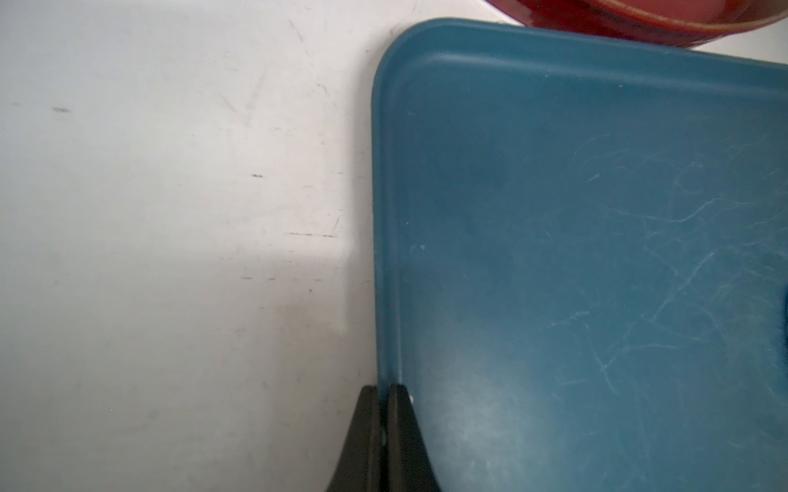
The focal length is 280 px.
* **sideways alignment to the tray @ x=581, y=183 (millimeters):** right by 82
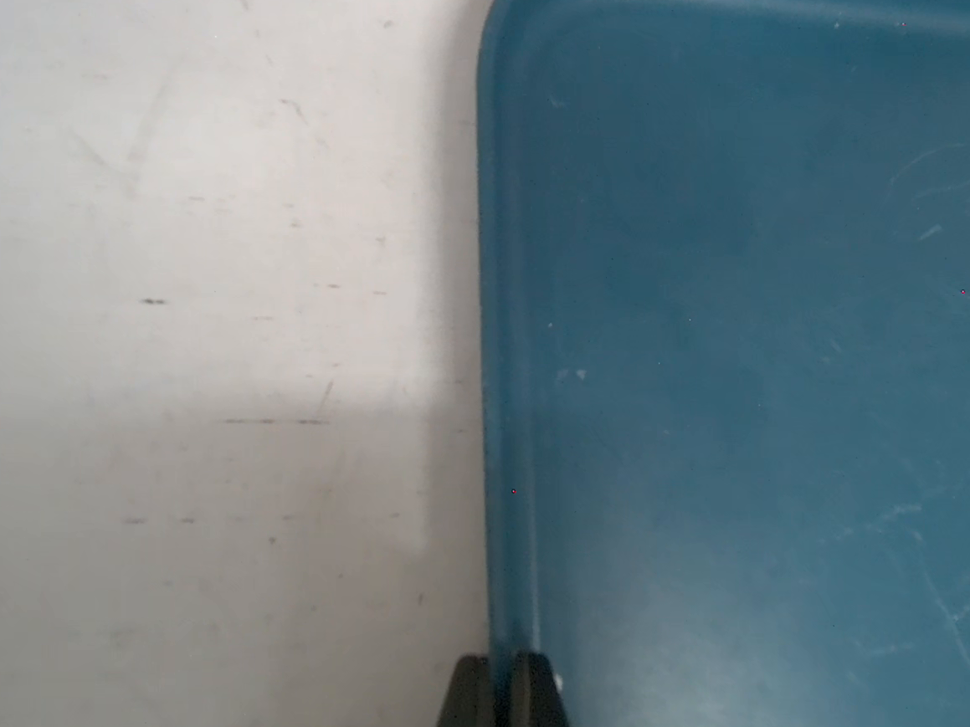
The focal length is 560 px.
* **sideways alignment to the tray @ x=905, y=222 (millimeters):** right by 82
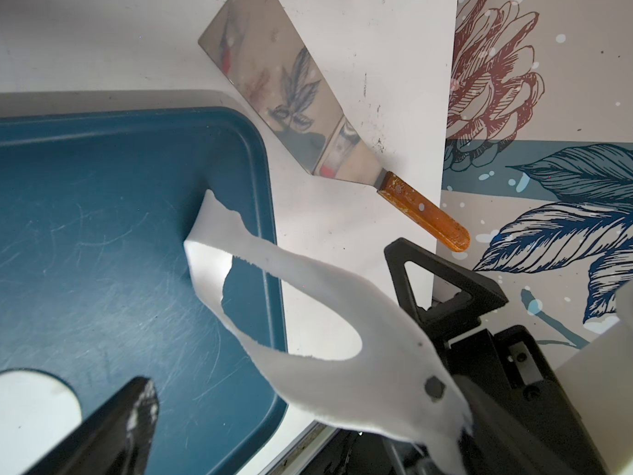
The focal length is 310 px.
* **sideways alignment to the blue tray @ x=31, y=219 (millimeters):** left by 128
